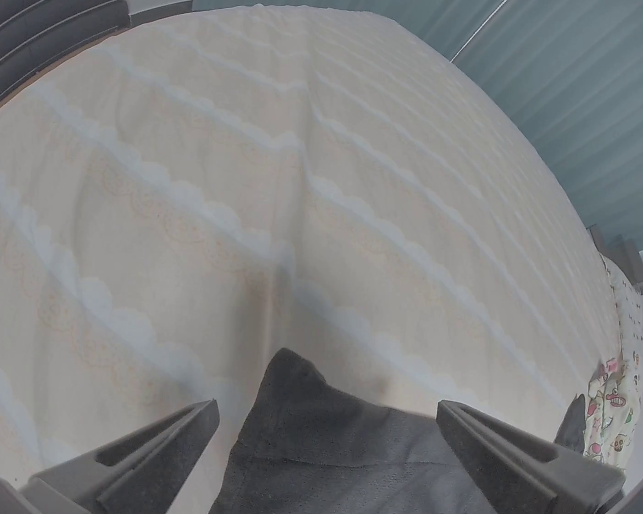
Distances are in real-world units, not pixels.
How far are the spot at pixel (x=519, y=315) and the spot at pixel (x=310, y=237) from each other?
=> 24.6 centimetres
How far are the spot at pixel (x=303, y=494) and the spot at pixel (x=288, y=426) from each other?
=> 3.6 centimetres
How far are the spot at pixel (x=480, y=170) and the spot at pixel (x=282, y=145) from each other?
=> 29.6 centimetres
